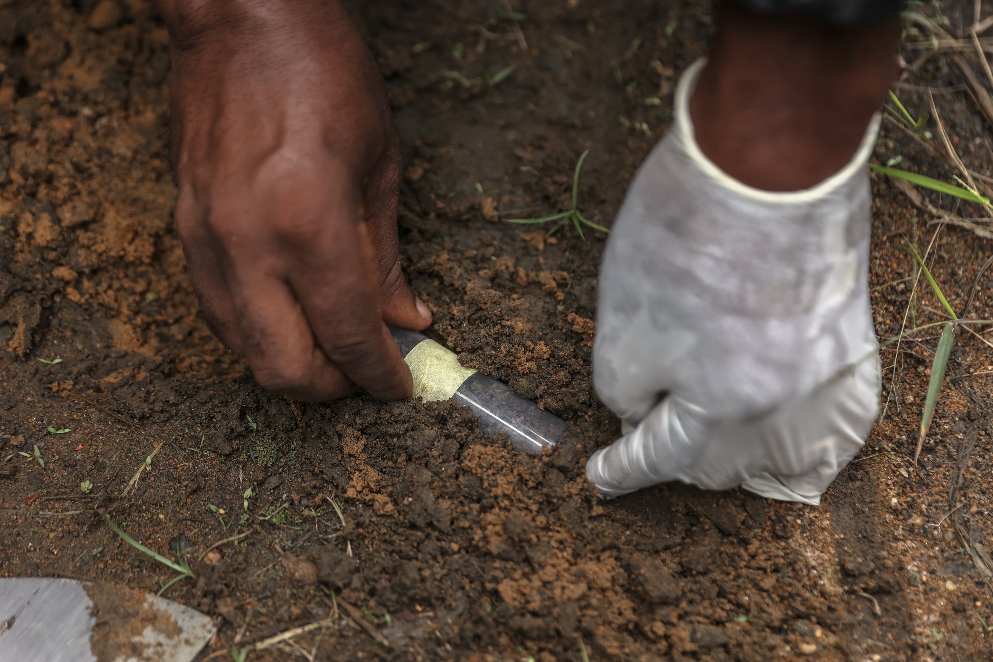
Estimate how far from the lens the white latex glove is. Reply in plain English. Close to 10.3 inches.
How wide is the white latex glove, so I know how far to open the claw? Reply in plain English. About 3.6 inches, judging by the image.
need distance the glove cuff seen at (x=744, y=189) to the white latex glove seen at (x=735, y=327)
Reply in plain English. They're about 1.7 inches apart.
